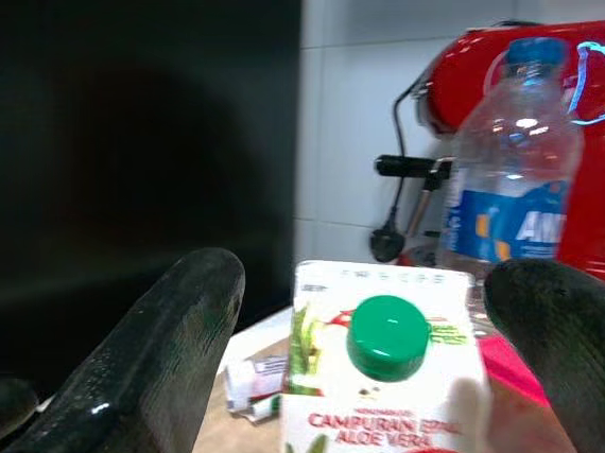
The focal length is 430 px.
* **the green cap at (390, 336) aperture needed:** 2.6 centimetres
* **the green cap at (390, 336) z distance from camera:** 13.9 centimetres
